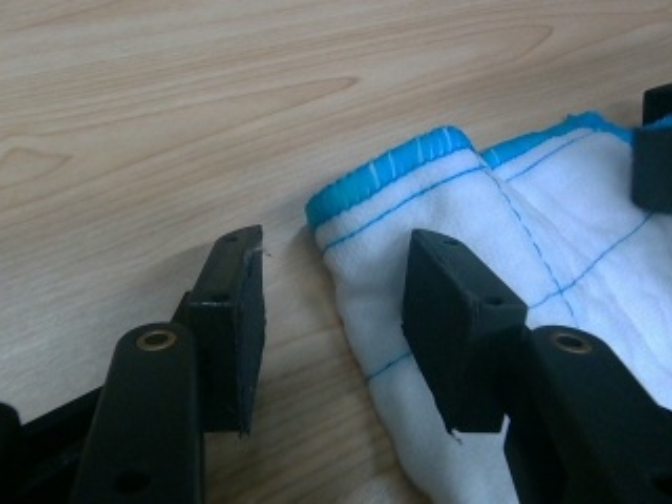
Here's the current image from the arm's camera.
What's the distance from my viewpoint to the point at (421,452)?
88 mm
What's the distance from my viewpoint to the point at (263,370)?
103 mm
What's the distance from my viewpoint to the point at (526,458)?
68 mm
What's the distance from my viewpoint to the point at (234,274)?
76 mm
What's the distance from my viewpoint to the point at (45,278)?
98 mm
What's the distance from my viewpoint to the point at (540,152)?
142 mm
